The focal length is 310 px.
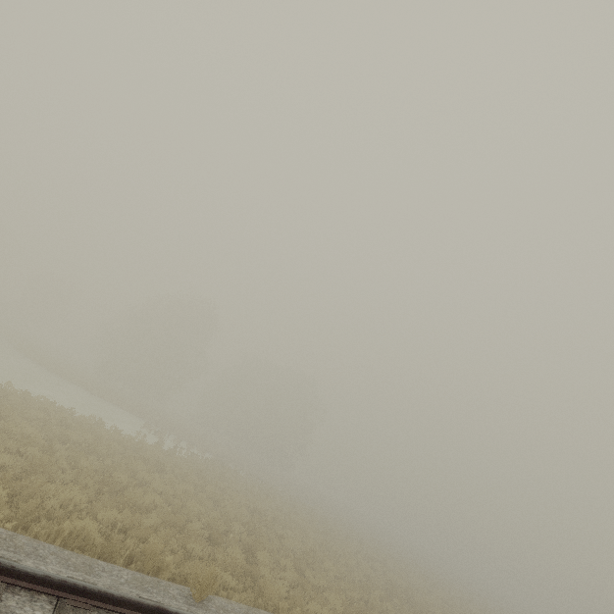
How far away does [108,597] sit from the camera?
15.6 ft

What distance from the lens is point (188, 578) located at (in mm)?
7281

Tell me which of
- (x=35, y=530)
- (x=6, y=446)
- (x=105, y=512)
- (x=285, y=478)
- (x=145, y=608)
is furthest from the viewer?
(x=285, y=478)

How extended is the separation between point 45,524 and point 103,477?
4899 millimetres

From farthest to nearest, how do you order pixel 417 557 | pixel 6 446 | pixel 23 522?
pixel 417 557, pixel 6 446, pixel 23 522

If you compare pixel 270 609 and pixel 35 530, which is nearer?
pixel 35 530

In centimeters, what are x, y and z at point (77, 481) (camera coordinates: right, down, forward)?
(-705, 538, 961)

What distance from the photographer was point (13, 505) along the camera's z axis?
6674 millimetres

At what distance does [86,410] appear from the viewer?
25074 mm

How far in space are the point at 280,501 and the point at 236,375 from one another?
33255 mm

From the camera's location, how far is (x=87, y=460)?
38.6ft

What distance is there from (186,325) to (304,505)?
101 feet

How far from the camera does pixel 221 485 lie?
19.7 m

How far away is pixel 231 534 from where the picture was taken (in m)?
12.5

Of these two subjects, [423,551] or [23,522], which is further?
[423,551]

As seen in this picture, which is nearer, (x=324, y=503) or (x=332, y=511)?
(x=332, y=511)

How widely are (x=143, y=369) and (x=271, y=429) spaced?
925 inches
